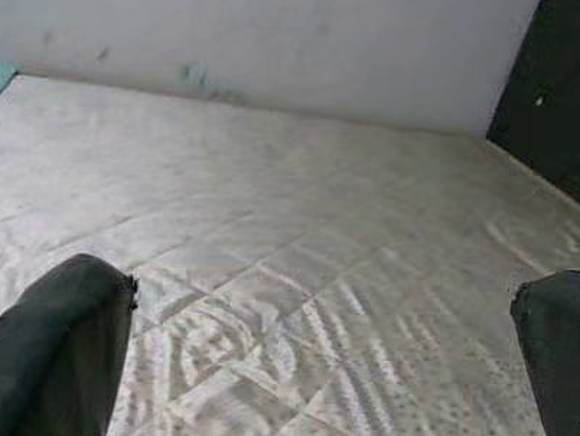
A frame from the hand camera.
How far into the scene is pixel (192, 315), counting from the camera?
It's roughly 66.7 centimetres from the lens.
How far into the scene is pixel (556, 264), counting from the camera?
It's roughly 103.8 centimetres from the lens.
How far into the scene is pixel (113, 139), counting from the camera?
It's roughly 107.2 centimetres from the lens.
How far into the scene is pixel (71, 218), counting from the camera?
It's roughly 79.6 centimetres from the lens.
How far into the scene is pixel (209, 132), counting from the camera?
It's roughly 122.1 centimetres from the lens.
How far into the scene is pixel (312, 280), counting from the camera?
It's roughly 79.4 centimetres from the lens.
